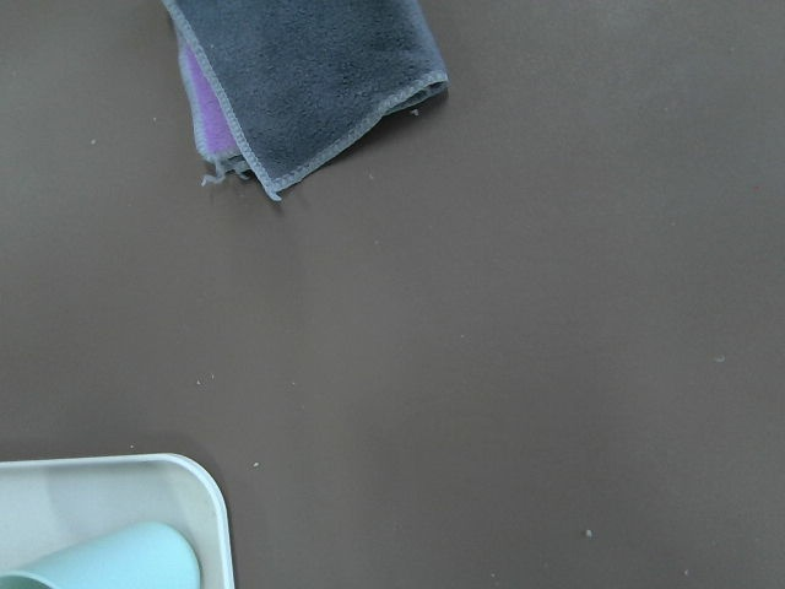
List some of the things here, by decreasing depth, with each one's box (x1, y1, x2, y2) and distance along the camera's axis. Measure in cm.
white tray: [0, 454, 234, 589]; 32.9 cm
light blue cup: [0, 522, 200, 589]; 28.0 cm
gray cloth: [163, 0, 448, 200]; 28.0 cm

